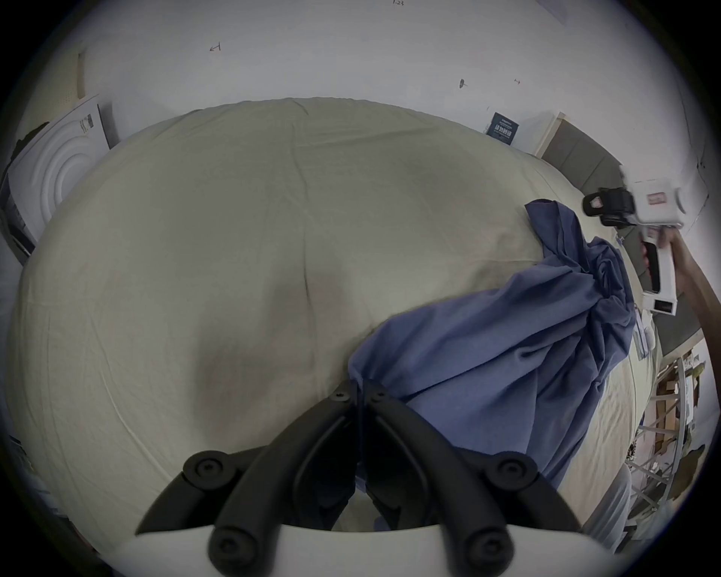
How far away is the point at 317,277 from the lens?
136mm

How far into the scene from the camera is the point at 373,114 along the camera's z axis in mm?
390

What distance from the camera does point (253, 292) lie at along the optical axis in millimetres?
123

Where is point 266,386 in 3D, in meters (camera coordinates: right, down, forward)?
(-0.049, 0.051, 0.097)

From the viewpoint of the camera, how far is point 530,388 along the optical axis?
0.406ft

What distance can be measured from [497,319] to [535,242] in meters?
0.169

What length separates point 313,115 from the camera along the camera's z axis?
1.099ft

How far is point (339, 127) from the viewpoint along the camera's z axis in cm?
29.3

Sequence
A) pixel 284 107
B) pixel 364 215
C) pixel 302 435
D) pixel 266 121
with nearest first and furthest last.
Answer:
1. pixel 302 435
2. pixel 364 215
3. pixel 266 121
4. pixel 284 107

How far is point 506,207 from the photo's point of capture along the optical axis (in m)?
0.244

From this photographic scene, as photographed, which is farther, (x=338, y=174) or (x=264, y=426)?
(x=338, y=174)

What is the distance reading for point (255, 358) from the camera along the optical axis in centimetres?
10.3

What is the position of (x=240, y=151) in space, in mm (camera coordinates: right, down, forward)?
(-161, -186, 218)

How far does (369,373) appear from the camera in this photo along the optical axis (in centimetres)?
11.4

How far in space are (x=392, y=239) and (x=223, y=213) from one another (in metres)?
0.147

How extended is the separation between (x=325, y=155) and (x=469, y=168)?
239mm

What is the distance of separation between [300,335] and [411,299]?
0.242ft

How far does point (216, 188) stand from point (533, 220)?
1.342 feet

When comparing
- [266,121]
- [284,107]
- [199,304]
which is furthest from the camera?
[284,107]

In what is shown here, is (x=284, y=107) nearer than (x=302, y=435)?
No

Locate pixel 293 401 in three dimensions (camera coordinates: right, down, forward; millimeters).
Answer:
(-35, 57, 96)

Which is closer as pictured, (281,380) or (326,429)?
(326,429)

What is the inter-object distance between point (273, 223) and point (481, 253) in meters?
0.184
